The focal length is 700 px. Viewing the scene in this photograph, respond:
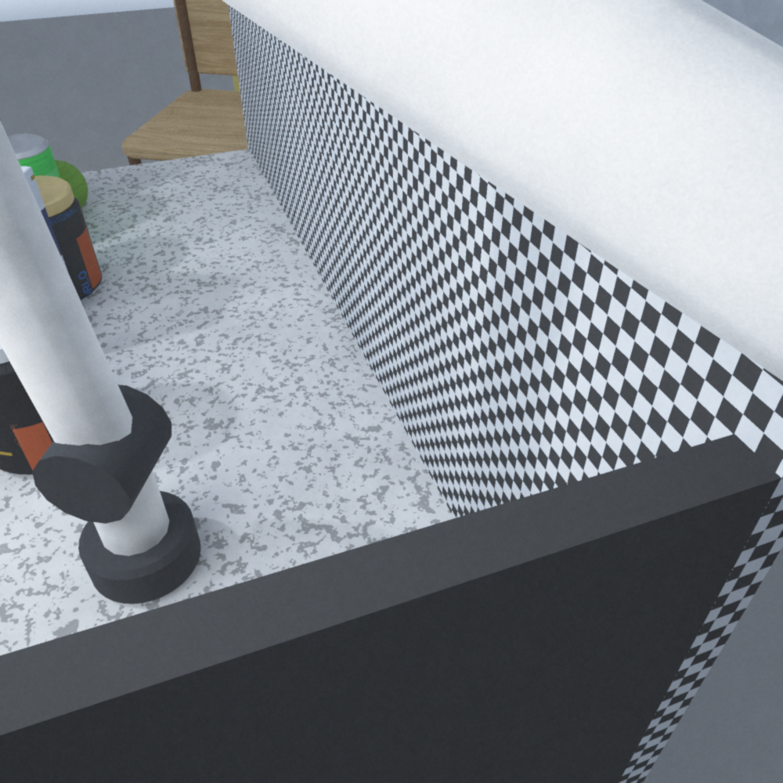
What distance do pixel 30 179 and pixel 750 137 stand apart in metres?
0.623

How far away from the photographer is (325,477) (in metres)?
0.547

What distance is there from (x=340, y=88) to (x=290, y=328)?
24.1 cm

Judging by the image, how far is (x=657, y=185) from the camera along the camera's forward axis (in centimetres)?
11.1

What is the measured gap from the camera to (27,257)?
32.0 centimetres

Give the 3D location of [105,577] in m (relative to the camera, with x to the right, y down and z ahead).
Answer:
(-0.180, 0.117, 0.442)

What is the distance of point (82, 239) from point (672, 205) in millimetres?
706

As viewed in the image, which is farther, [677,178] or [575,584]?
[575,584]

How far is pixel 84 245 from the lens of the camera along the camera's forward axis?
0.713 meters

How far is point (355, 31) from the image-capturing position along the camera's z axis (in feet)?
0.414

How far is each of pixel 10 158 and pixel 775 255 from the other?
30.9cm

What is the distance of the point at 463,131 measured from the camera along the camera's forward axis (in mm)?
126

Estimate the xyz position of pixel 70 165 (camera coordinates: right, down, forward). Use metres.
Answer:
(-0.390, -0.274, 0.852)

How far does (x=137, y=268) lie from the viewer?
0.783 meters

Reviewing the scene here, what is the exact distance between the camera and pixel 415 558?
0.612ft

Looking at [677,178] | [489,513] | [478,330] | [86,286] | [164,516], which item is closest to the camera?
[677,178]

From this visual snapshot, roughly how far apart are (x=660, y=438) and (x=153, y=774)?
19.7 cm

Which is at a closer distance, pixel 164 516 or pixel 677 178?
pixel 677 178

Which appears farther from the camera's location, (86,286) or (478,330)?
(86,286)

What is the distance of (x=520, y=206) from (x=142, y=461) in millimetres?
254

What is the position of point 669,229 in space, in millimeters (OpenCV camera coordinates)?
(45, -26, 113)

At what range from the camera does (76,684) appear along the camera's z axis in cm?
16.1

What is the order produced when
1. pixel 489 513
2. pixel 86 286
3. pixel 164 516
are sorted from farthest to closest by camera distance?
pixel 86 286 → pixel 164 516 → pixel 489 513
